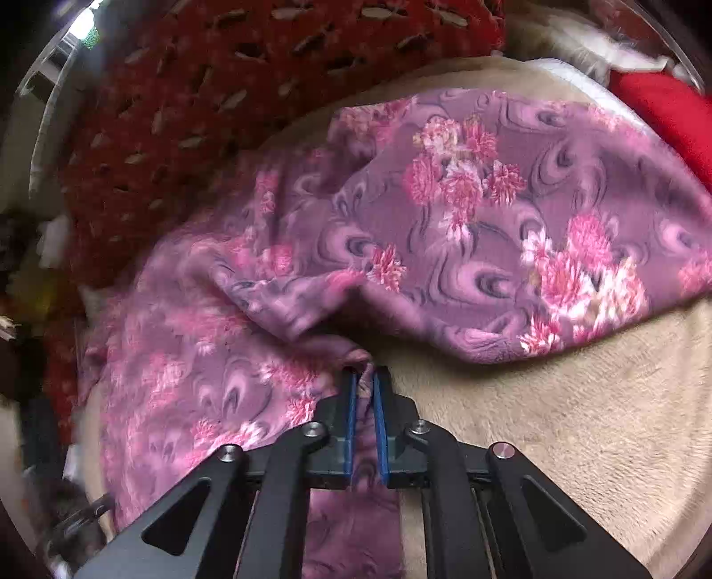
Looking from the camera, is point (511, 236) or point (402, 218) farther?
point (402, 218)

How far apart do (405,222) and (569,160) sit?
90 mm

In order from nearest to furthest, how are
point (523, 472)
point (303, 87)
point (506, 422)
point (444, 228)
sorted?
point (523, 472)
point (506, 422)
point (444, 228)
point (303, 87)

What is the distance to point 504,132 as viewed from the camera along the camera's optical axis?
0.104 meters

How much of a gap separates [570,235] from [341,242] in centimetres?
10.3

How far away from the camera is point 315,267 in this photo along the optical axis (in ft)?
0.419

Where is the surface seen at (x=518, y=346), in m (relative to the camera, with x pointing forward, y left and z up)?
(0.084, -0.055, -0.015)

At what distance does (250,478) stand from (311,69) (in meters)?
0.329

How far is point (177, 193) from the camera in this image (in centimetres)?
31.6

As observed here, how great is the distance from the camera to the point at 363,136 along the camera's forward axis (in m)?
0.147

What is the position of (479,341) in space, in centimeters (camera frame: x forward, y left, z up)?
(8.9, -4.2, -1.3)

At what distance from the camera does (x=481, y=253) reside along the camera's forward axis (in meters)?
0.102

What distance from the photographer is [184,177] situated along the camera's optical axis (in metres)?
0.295

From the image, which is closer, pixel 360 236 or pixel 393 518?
pixel 393 518

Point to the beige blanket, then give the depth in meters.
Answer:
(579,423), 0.069 meters

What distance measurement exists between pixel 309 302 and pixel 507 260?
0.084 metres

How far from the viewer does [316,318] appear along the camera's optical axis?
0.378ft

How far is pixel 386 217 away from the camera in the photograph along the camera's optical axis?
12.5 centimetres
